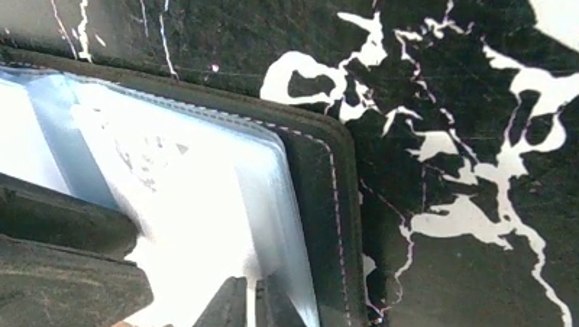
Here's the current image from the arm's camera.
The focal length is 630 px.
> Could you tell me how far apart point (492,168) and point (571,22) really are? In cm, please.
I'd say 2.8 cm.
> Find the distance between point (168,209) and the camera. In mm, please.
Approximately 157 mm.
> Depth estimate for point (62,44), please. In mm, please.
That's 151 mm.
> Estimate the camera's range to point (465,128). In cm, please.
Roughly 10.2 cm from the viewpoint.
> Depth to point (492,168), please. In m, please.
Maybe 0.104 m.
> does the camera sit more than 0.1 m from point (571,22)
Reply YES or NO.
NO
